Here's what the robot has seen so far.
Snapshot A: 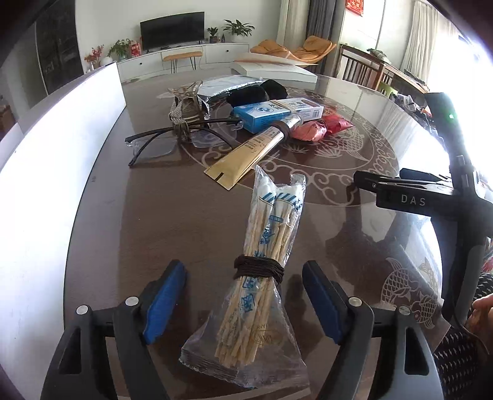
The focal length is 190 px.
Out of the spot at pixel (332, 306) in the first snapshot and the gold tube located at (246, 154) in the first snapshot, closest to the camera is the spot at pixel (332, 306) in the first snapshot.
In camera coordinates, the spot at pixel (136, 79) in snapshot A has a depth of 187.3 centimetres.
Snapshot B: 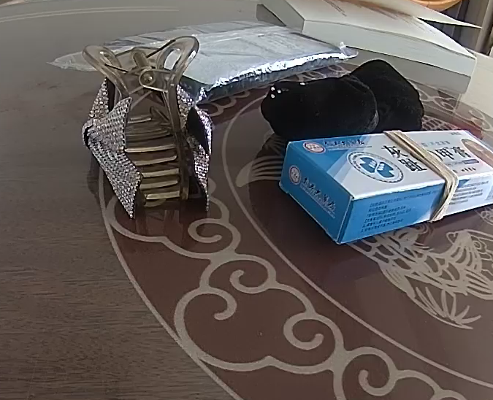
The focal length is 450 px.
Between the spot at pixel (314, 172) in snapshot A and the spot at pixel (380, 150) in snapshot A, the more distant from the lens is the spot at pixel (380, 150) in snapshot A.
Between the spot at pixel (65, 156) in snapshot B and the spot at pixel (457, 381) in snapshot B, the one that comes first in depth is the spot at pixel (457, 381) in snapshot B.
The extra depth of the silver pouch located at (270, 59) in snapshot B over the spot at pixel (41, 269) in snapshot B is 14.7 centimetres.
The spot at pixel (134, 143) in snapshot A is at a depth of 20.5 centimetres.
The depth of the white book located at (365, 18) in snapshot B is 42.0 centimetres.
